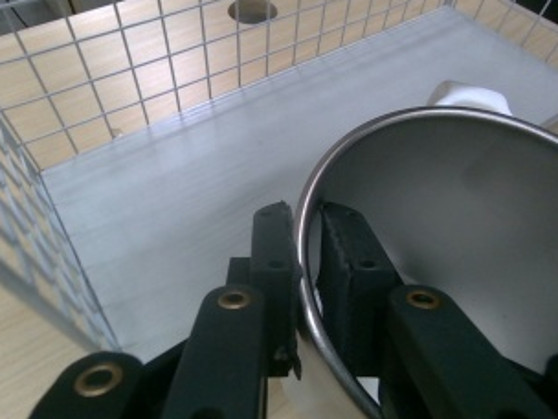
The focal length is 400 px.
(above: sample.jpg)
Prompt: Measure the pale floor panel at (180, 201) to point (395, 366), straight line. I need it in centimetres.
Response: 18.9 centimetres

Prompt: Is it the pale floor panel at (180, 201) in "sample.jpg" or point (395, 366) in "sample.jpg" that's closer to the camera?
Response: Point (395, 366) in "sample.jpg"

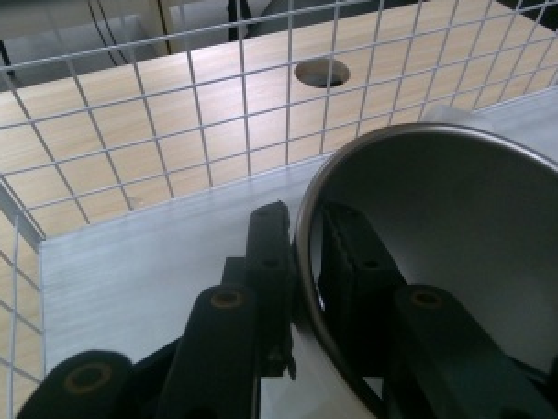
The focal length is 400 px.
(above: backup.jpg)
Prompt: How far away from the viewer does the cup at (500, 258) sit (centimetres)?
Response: 16.4 centimetres

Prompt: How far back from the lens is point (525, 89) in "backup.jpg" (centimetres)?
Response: 32.6 centimetres

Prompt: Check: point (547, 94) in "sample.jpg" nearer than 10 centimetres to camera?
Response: Nope

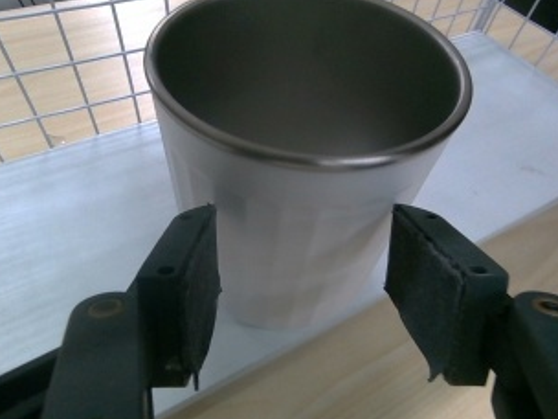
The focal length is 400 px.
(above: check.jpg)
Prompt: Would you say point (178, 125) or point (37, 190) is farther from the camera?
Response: Point (37, 190)

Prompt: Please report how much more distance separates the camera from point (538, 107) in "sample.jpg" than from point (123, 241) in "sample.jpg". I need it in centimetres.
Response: 8.8 centimetres

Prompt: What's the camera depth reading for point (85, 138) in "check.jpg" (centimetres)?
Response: 22.0 centimetres

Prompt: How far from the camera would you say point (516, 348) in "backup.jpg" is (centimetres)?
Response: 15.0 centimetres

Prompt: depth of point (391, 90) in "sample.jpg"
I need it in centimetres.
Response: 31.3 centimetres

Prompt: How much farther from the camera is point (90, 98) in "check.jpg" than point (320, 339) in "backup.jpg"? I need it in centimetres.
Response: 18.0 centimetres

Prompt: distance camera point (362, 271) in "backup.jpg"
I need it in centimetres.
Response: 7.9 centimetres

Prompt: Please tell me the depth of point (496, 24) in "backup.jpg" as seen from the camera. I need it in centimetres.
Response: 41.0 centimetres

